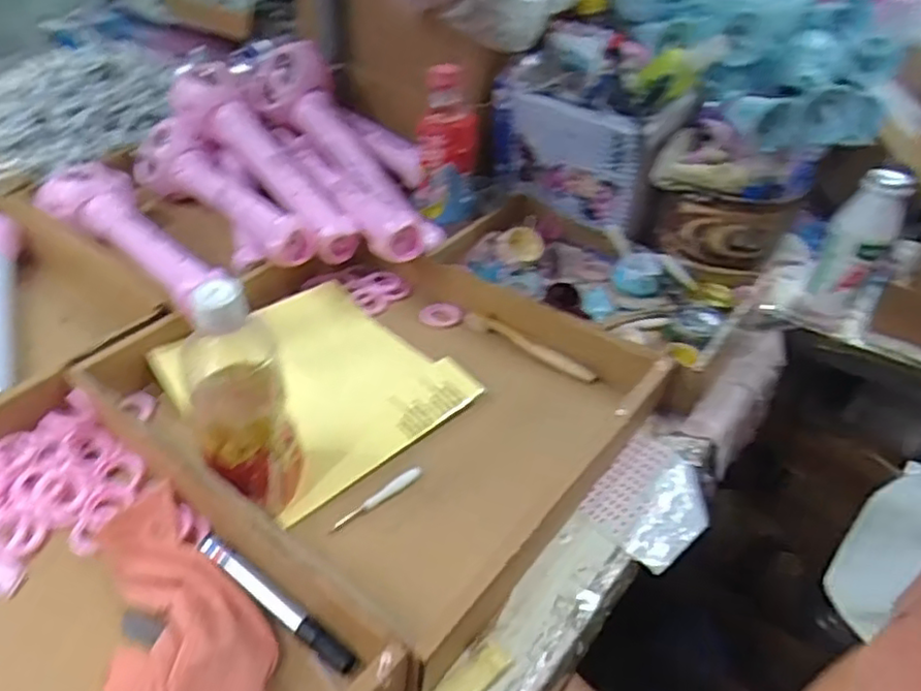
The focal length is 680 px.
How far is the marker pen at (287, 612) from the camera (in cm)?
44.7
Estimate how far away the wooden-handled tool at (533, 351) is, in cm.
65.5
